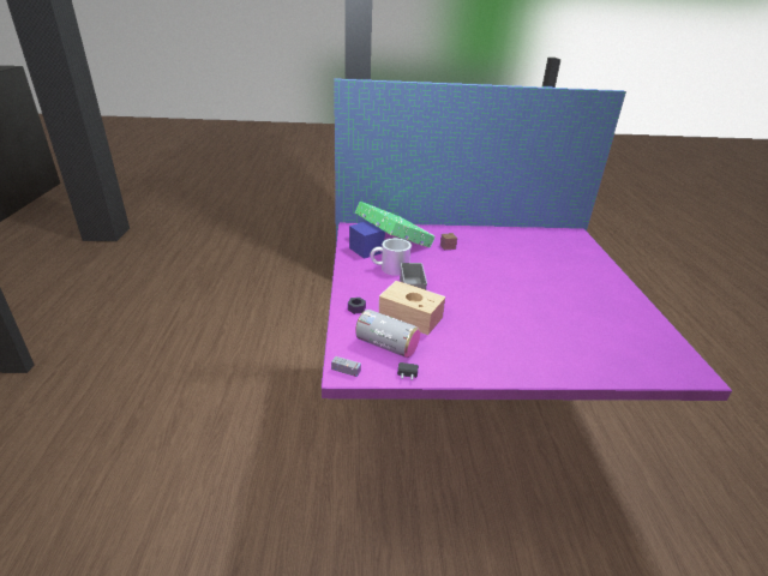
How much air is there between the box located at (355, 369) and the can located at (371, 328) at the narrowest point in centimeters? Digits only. 6.5
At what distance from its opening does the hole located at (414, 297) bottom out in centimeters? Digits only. 2.2
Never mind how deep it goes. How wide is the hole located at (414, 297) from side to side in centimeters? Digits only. 4.0
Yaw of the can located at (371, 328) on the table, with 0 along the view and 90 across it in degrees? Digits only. 62
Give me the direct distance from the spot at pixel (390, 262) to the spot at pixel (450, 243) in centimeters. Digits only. 23.5
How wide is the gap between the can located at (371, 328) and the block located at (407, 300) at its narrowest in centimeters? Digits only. 4.7
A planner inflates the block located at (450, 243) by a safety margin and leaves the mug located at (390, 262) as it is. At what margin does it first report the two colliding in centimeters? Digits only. 14.9
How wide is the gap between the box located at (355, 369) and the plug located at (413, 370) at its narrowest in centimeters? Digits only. 7.1
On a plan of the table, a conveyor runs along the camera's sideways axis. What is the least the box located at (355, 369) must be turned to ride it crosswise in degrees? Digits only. 71
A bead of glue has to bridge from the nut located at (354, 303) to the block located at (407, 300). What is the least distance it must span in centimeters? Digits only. 3.7
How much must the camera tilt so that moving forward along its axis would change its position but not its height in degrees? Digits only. 32
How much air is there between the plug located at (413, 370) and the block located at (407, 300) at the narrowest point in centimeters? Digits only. 11.9
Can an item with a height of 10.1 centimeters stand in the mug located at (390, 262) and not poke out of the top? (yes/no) No
